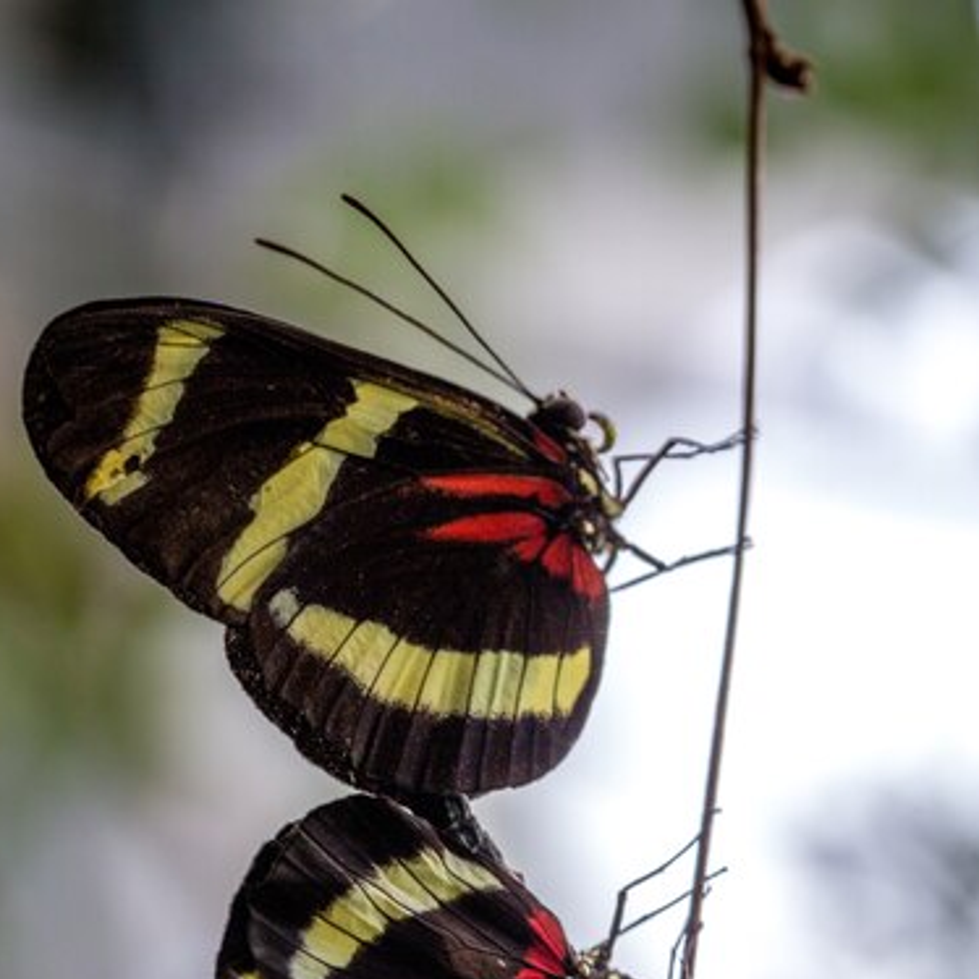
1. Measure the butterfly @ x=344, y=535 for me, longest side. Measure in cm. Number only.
4.0
